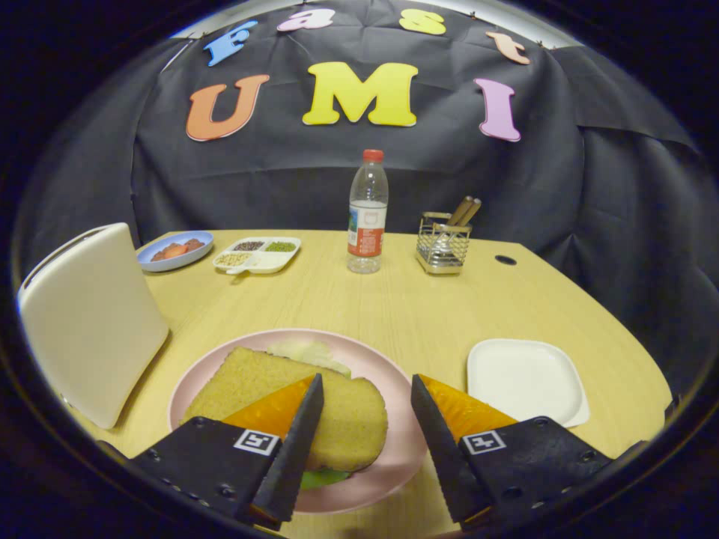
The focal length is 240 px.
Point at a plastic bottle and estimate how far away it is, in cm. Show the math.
Pixel: (371, 184)
Opposite edges: (349, 210), (385, 212)
Size in the image = √((385 - 349)² + (212 - 210)²) = 36 px
Actual size ≈ 5.7 cm
Depth = focal length · actual size / size in the image = 240 · 5.7 / 36 = 38.0 cm
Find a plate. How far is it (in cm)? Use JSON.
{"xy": [523, 376], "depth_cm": 21.3}
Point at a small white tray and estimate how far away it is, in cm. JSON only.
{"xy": [267, 260], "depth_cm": 41.1}
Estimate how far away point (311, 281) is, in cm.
38.7
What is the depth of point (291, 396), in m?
0.107
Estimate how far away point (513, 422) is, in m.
0.071
